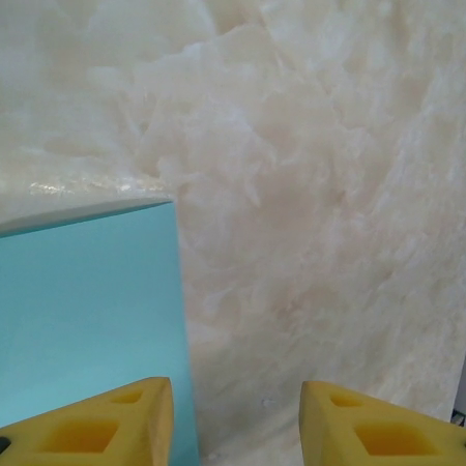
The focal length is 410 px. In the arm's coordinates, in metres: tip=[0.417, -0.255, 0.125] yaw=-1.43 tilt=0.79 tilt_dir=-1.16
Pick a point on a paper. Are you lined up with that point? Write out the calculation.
Paper: pixel (66, 313)
Spot straight below the gripper: (58, 287)
Error right in the image ≈ 0.002 m
Error up in the image ≈ -0.012 m
Image right, in the arm's axes = (cos(yaw), sin(yaw)) = (cos(-1.43), sin(-1.43)) = (0.140, -0.990)
Image up, in the arm's axes = (-sin(yaw), cos(yaw)) = (0.990, 0.140)
Move = error right · image right + error up · image up = 0.002 · (0.140, -0.990) + (-0.012) · (0.990, 0.140) = (-0.012, -0.004) m
Target = tip + move = (0.417, -0.255) + (-0.012, -0.004) = (0.405, -0.259) m
Distance to move = √((-0.012)² + (-0.004)²) = 0.013 m
Lined up (within 0.02 m)? 0.013 < 0.02, so yes
